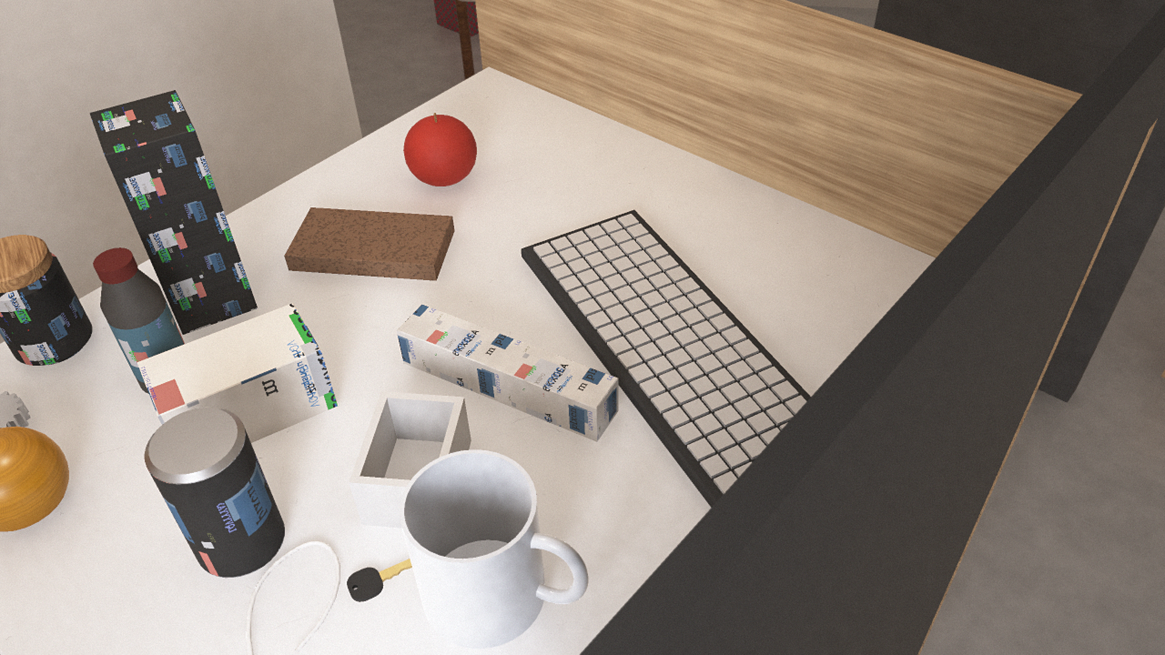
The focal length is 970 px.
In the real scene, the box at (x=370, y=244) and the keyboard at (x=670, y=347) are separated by 32.2 cm, point to point.
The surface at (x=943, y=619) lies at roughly 164.5 cm from the camera.
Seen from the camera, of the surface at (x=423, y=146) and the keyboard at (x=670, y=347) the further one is the surface at (x=423, y=146).
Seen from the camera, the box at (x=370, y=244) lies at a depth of 96.1 cm.
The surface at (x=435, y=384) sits 85.1 cm from the camera.
